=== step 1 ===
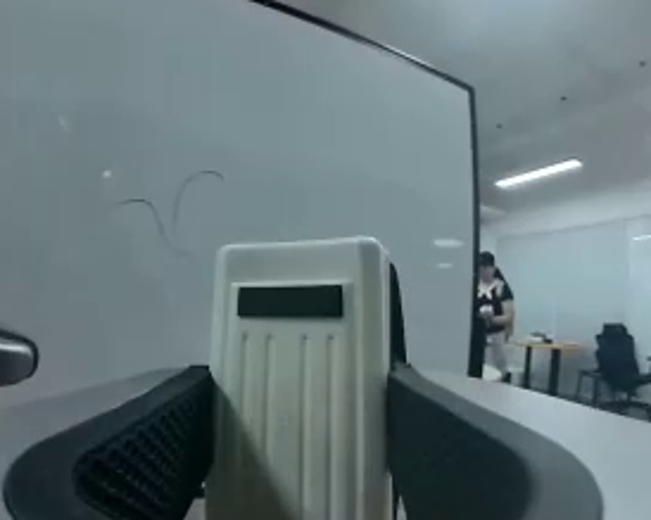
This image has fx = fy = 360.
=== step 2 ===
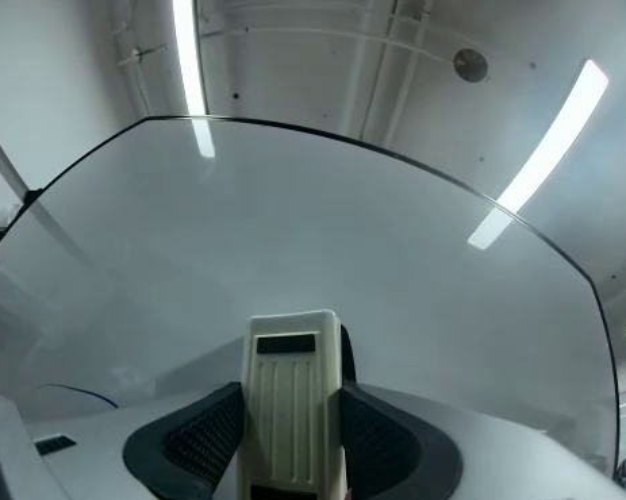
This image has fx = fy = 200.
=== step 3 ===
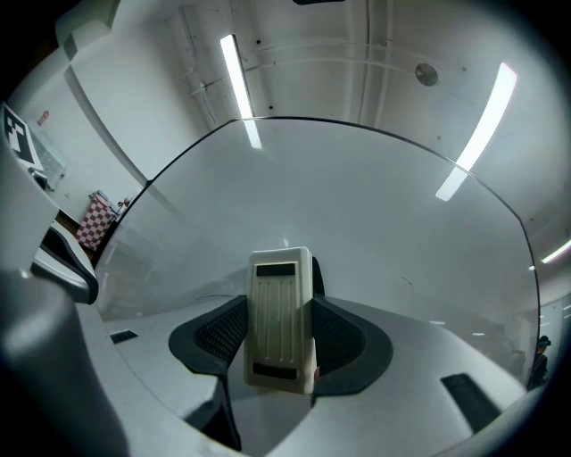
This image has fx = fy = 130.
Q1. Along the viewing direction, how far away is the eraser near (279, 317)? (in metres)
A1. 0.087

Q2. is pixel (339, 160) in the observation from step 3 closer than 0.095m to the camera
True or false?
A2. False

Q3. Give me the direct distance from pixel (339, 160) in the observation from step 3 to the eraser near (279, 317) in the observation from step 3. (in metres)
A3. 0.258

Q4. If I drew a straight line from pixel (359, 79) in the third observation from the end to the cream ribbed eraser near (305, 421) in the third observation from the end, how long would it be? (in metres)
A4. 0.744

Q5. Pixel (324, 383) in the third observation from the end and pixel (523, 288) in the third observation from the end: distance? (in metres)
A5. 5.859

